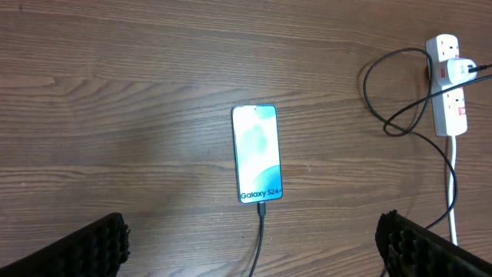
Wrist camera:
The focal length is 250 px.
Give the straight-line distance between the phone and the tool tip. Use centimeters. Roughly is fine. Answer in a sentence. -> The distance from the fingertips to the phone is 32 cm.
